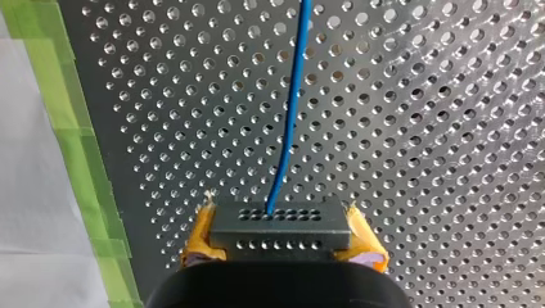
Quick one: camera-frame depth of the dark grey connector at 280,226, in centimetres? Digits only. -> 11.4
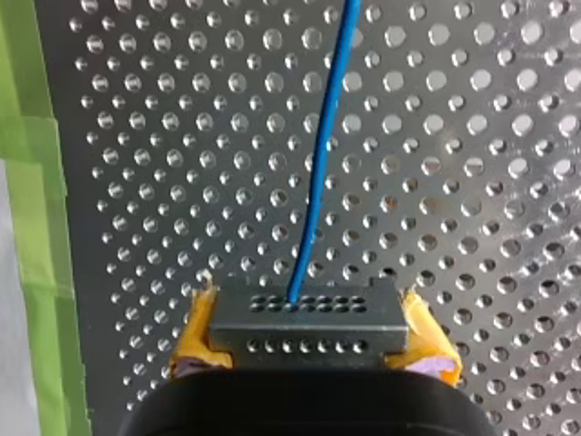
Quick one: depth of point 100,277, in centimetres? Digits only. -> 34.6
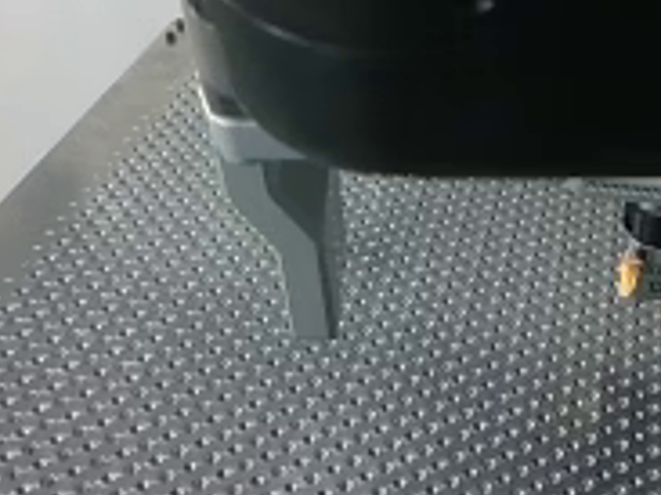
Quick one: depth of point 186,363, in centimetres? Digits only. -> 72.0
